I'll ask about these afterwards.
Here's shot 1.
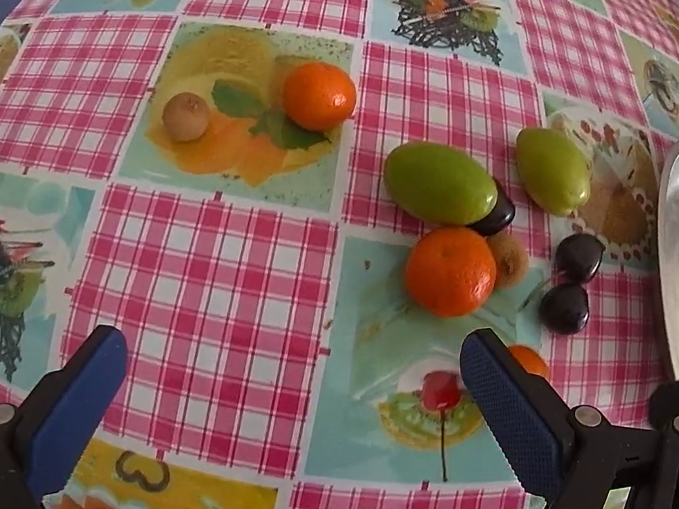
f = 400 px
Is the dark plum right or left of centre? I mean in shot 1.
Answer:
right
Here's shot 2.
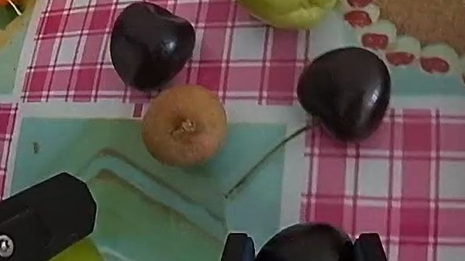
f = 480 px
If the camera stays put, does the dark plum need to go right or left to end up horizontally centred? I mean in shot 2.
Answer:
right
